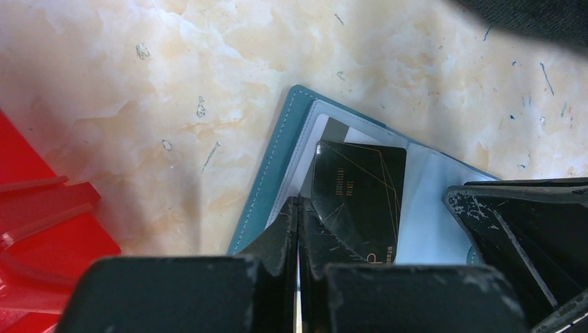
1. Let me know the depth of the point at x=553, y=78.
From the viewpoint of this photo, the point at x=553, y=78 is 8.0 inches away.
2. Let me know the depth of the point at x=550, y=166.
From the viewpoint of this photo, the point at x=550, y=166 is 8.1 inches away.
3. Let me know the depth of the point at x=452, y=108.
From the viewpoint of this photo, the point at x=452, y=108 is 7.4 inches away.
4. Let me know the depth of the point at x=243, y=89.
From the viewpoint of this photo, the point at x=243, y=89 is 6.2 inches away.
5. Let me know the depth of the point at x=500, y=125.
From the viewpoint of this photo, the point at x=500, y=125 is 7.7 inches away.
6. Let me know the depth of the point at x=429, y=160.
From the viewpoint of this photo, the point at x=429, y=160 is 7.0 inches away.
